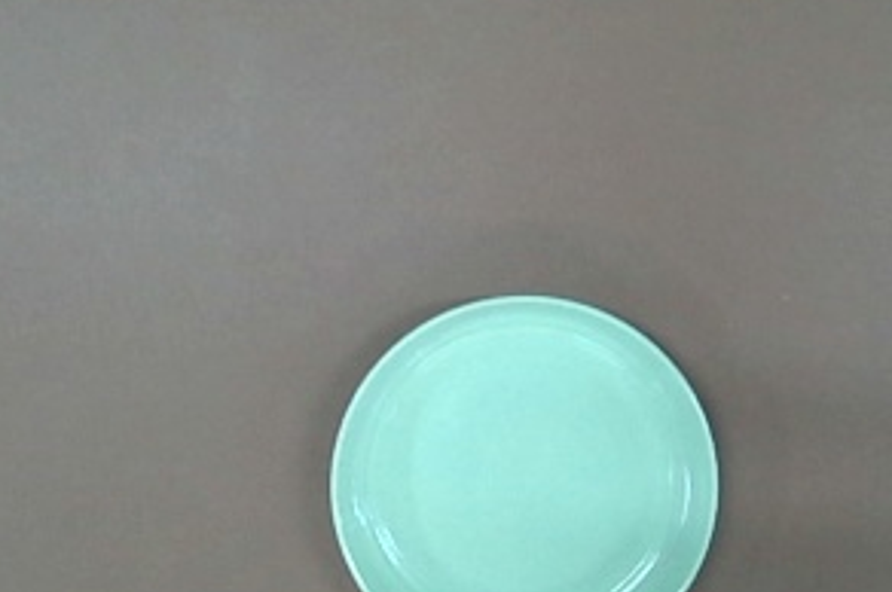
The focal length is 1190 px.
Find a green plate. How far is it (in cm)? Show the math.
Location: (523, 465)
Opposite edges: (331, 486), (716, 486)
Apparent size = 716 - 331 = 385 px
True size ~ 20.0 cm
Depth = focal length * true size / apparent size = 1190 * 20.0 / 385 = 61.8 cm
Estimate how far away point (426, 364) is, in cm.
62.3
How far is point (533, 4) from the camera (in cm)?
61.8
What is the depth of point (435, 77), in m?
0.62
